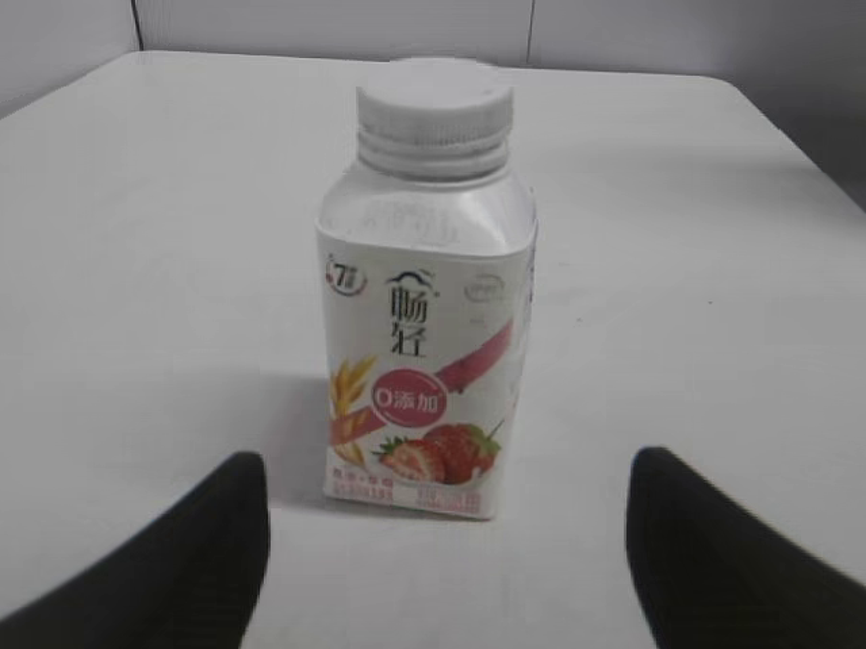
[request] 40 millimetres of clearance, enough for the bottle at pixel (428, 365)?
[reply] no
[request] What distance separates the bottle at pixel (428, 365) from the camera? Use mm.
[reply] around 170 millimetres
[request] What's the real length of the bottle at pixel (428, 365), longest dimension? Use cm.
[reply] around 13 centimetres
